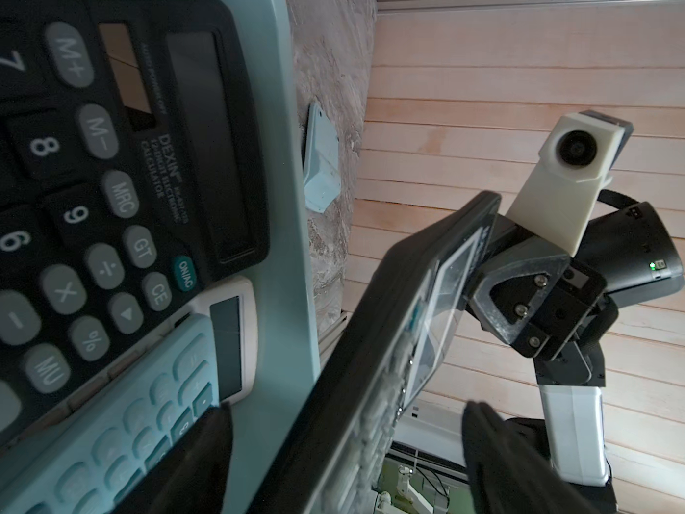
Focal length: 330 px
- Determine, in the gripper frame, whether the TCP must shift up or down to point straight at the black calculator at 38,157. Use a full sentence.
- In the gripper frame, pointing straight at the black calculator at 38,157 requires the gripper to move up.
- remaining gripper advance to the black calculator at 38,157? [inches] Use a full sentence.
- The forward offset of the black calculator at 38,157 from the gripper's fingertips along the approach axis is 1.3 inches.
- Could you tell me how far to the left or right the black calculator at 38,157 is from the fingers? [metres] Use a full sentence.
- Centering the tool tip on the black calculator at 38,157 calls for a sideways translation of 0.090 metres left.
